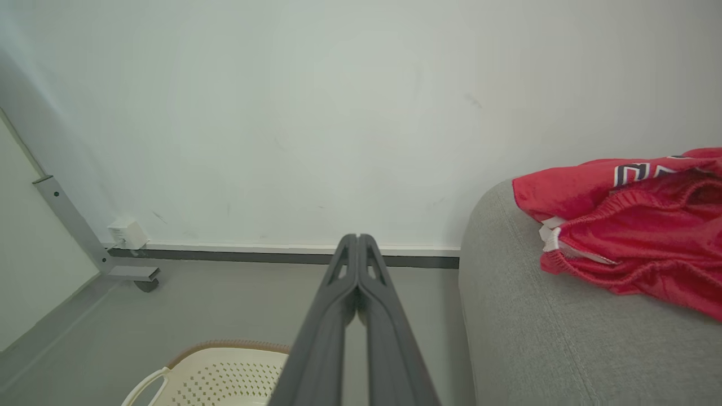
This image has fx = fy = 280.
<question>Is the bright red fabric jersey at (626, 226) nearer to the camera than the scuffed white wall at (282, 113), or the other way round?</question>
<answer>bright red fabric jersey</answer>
<question>Could you estimate how far the smooth grey floor at (225, 304) is from the camera? (Unit: centimeters) Number only.</question>
<answer>74.3</answer>
<question>Which is at less depth: pixel (145, 54) or the light grey woven sofa at (535, 339)?</question>
<answer>light grey woven sofa at (535, 339)</answer>
<question>Measure the scuffed white wall at (282, 113) to the bright red fabric jersey at (626, 226), straight line. (Unit: centimeters) Number only.</question>
<answer>59.9</answer>
<question>Let me know the depth of the oval white perforated basket at (225, 369). (Unit: centimeters) Number only.</question>
<answer>48.5</answer>
<question>camera to pixel (529, 314) distance pls
(Unit: centimeters) Number only.</question>
<answer>26.3</answer>
<question>Depth reading at pixel (146, 151)? (Unit: centimeters) Number only.</question>
<answer>71.9</answer>
<question>Tell which is farther away: pixel (638, 179) or pixel (655, 146).</question>
<answer>pixel (655, 146)</answer>
